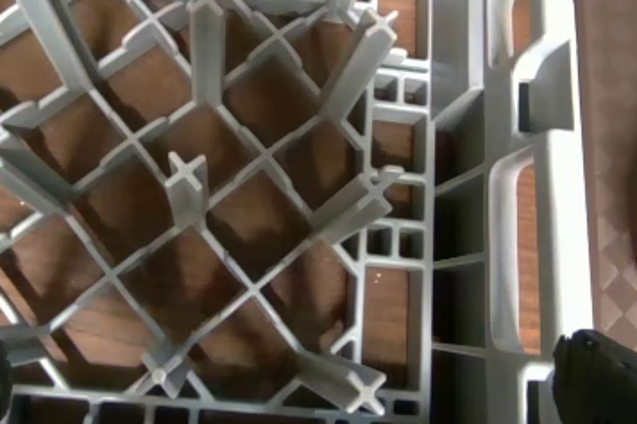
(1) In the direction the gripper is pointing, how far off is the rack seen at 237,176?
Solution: Around 13.8 centimeters.
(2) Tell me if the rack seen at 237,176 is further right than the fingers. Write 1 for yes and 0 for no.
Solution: 0
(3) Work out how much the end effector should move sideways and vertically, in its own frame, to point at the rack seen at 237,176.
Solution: 1.5 centimeters left, 3.8 centimeters down.
